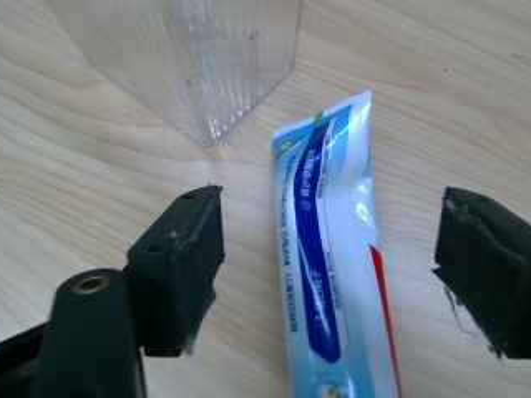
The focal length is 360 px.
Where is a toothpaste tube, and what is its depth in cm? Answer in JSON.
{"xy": [342, 362], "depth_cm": 12.3}
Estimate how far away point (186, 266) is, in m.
0.072
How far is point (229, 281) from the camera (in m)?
0.165
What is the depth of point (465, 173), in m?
0.196
